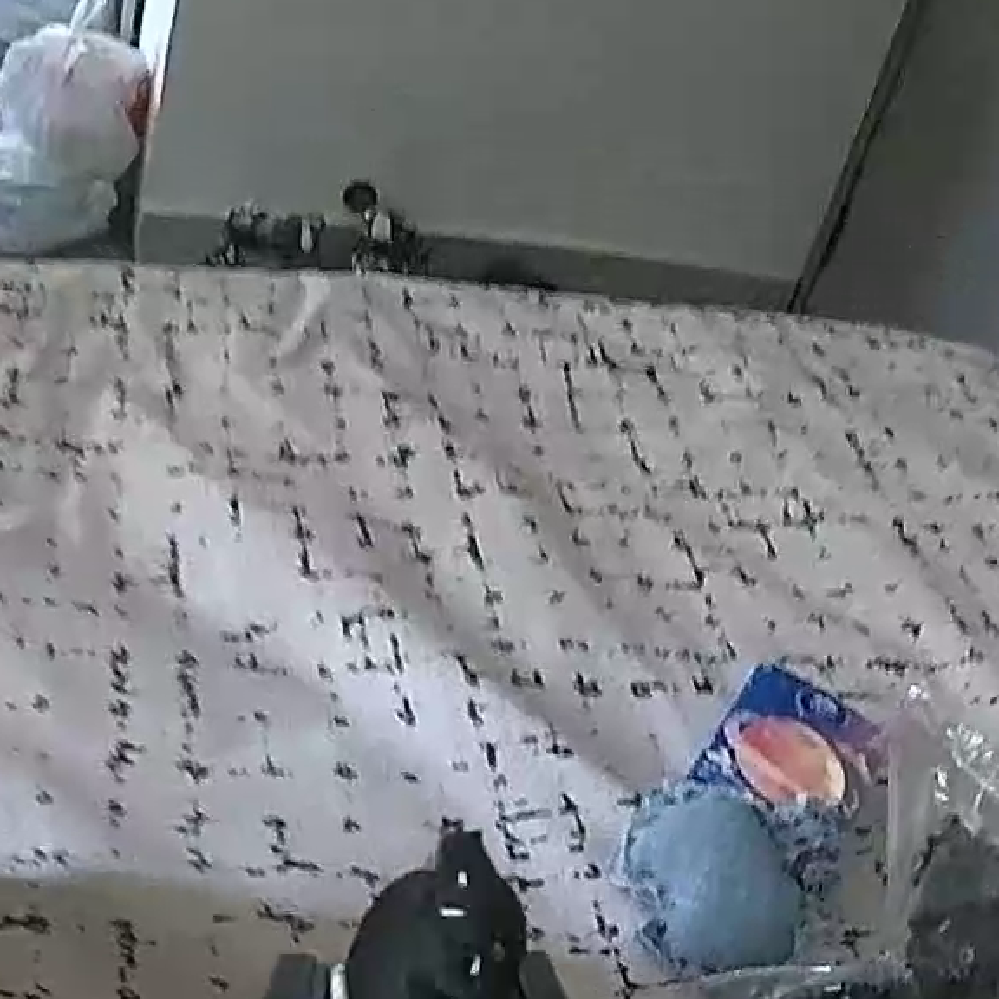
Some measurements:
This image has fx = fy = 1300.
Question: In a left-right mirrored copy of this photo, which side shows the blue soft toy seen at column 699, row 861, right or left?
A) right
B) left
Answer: B

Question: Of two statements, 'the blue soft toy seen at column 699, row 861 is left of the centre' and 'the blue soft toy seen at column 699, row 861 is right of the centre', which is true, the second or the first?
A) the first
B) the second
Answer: B

